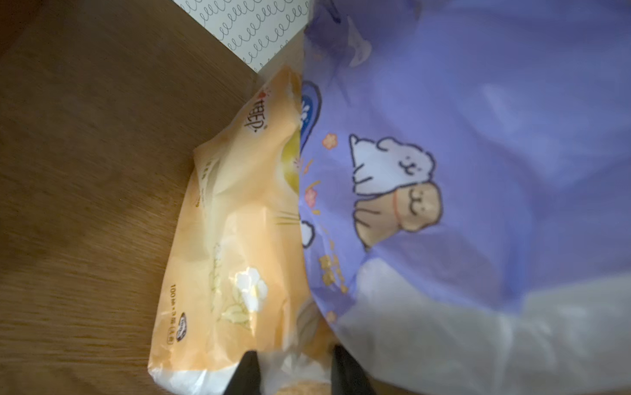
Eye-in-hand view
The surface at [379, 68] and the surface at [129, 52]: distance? Somewhere around 175 mm.
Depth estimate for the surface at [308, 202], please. Maybe 91 mm.
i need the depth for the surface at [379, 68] Roughly 86 mm.
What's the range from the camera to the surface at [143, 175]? Looks like 159 mm.
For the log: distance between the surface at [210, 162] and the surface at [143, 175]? Best guess: 41 mm.
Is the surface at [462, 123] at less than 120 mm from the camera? yes
